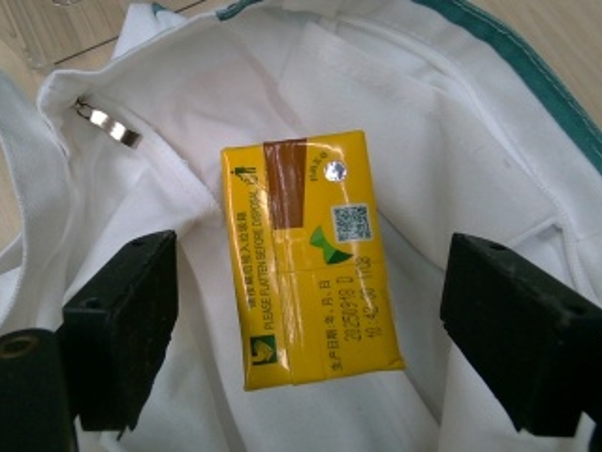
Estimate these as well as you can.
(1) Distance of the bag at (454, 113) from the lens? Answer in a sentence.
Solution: By my estimate, the bag at (454, 113) is 18.4 cm from the camera.
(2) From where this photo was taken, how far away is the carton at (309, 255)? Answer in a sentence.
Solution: The distance from the camera to the carton at (309, 255) is 10.5 cm.
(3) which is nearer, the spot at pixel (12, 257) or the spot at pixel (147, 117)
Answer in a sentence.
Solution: Between the spot at pixel (147, 117) and the spot at pixel (12, 257), the nearer to the camera turns out to be the spot at pixel (12, 257).
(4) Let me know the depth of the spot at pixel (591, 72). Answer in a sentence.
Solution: The estimated depth of the spot at pixel (591, 72) from the camera is 25.4 cm.
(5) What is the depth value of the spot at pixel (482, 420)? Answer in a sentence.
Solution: The range from the camera to the spot at pixel (482, 420) is 16.7 cm.
